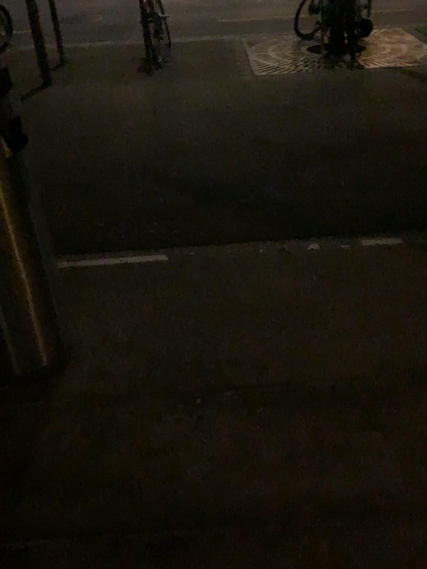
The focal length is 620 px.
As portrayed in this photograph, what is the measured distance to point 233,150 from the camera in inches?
172

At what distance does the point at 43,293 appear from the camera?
2069mm

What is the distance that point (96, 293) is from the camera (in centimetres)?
261

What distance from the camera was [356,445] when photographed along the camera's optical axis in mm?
1818

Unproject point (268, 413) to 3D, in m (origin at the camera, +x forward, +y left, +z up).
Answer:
(1.95, -0.17, -0.40)

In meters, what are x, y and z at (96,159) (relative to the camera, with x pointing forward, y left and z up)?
(4.37, 0.83, 0.89)

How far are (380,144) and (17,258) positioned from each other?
10.3ft

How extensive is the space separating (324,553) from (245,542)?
196mm

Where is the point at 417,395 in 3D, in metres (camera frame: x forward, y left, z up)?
(1.97, -0.65, -0.35)

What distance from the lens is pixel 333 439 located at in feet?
6.04

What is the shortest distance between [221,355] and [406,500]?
0.79 metres

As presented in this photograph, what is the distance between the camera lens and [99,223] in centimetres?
352

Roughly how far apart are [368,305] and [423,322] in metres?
0.22

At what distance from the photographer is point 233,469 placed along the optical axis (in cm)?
178

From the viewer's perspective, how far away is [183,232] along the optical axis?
11.0 feet

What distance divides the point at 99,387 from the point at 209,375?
1.23 ft

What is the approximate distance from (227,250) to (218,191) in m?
1.05

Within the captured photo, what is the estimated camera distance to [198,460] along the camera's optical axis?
1816 mm
